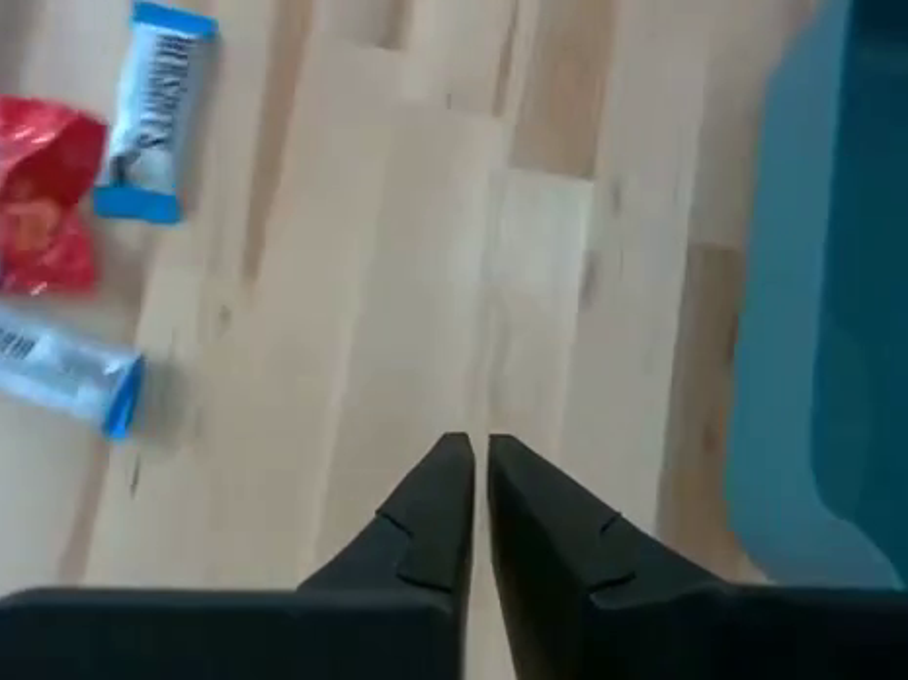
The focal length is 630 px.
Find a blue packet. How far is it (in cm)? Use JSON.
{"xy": [172, 32], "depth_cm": 26.5}
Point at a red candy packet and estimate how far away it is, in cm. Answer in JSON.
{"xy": [20, 145], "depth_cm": 24.3}
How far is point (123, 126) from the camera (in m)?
0.257
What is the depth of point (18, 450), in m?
0.250
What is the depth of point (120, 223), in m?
0.262
